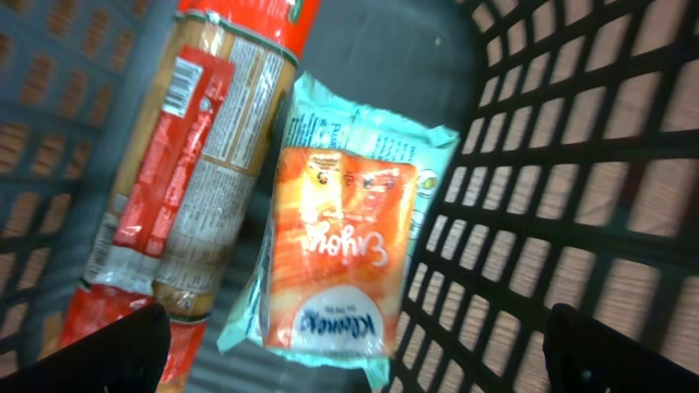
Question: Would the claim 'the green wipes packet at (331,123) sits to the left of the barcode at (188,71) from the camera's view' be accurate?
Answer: No.

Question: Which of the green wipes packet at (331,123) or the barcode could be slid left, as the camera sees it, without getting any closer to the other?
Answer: The barcode.

